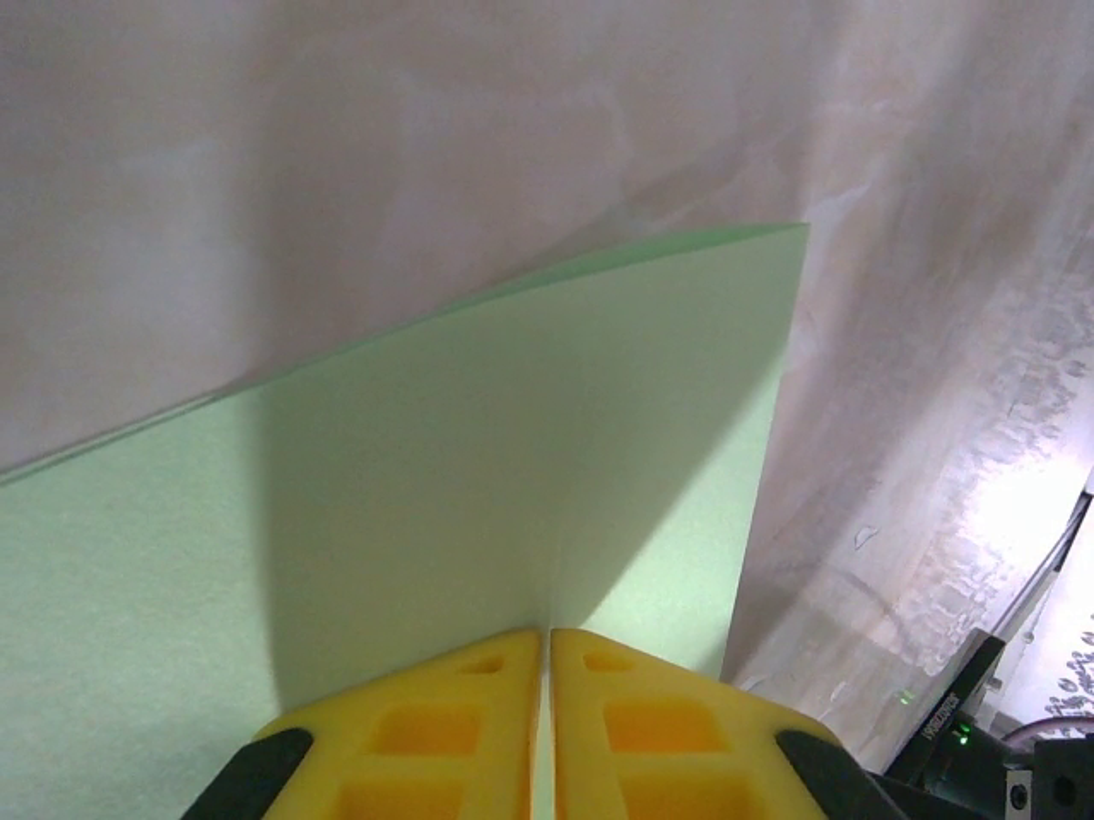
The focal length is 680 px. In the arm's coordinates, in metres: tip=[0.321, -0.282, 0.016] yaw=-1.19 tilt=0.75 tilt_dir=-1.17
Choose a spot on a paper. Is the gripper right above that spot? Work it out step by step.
Paper: at (537, 453)
Where the gripper would land: (536, 656)
Error right in the image: about -0.002 m
Error up in the image: about 0.034 m
Image right, in the arm's axes = (cos(yaw), sin(yaw)) = (cos(-1.19), sin(-1.19)) = (0.372, -0.928)
Image up, in the arm's axes = (-sin(yaw), cos(yaw)) = (0.928, 0.372)
Move = error right * image right + error up * image up = -0.002 * (0.372, -0.928) + 0.034 * (0.928, 0.372) = (0.031, 0.015) m
New position = tip + move = (0.321, -0.282) + (0.031, 0.015) = (0.352, -0.267) m
Distance to move = sqrt(0.031^2 + 0.015^2) = 0.034 m
Lined up (within 0.02 m)? 0.034 >= 0.02, so no
